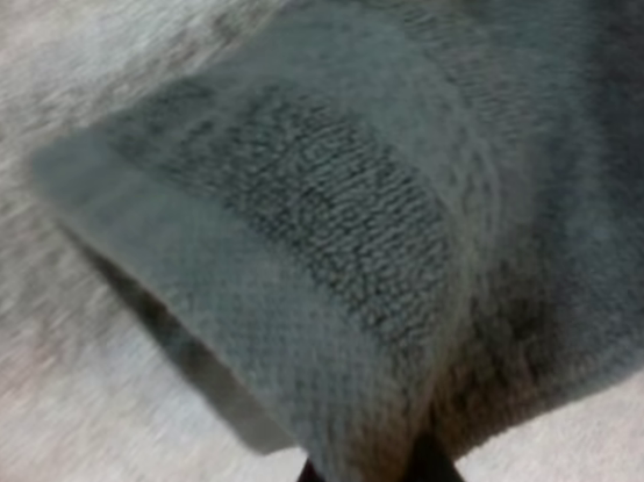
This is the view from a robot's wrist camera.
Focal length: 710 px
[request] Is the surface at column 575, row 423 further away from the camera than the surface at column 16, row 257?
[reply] Yes.
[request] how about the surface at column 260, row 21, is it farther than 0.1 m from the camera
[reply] Yes.
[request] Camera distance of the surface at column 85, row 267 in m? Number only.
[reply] 0.209
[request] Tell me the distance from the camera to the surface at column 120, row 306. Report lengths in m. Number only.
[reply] 0.214
